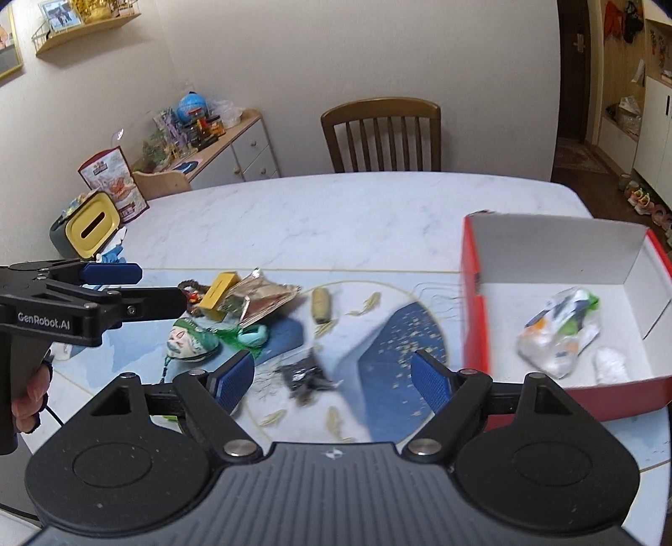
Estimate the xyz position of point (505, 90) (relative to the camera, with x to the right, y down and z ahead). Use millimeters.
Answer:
(678, -748, 933)

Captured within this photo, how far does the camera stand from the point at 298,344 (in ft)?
1.270

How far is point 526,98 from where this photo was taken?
36.43 inches

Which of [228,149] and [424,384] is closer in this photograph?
[424,384]

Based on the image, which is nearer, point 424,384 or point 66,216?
point 424,384

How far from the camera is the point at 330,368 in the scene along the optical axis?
0.354 meters

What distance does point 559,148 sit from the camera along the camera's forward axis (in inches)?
82.08

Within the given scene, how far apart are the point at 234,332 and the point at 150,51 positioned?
52.65 inches

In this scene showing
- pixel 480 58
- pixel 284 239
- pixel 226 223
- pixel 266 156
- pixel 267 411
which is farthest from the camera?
pixel 266 156

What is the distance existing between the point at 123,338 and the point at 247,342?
270 mm

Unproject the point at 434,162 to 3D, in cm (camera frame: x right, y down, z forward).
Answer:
(39.1, -45.5, 111.1)

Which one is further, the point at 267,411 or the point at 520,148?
the point at 520,148

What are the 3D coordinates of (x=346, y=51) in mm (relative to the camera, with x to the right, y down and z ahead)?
(52, -879, 975)

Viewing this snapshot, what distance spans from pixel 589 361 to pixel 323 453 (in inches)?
14.80

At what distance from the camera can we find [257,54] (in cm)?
102.3

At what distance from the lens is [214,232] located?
0.626m

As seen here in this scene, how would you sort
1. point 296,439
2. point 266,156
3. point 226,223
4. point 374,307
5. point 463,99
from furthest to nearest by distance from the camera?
point 266,156
point 463,99
point 226,223
point 374,307
point 296,439

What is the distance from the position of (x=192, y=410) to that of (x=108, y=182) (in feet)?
3.052

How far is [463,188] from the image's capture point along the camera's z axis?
0.558 meters

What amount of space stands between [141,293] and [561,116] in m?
3.272

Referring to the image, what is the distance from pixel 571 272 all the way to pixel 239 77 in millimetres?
1365

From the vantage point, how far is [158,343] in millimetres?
433

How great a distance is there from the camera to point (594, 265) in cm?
31.9
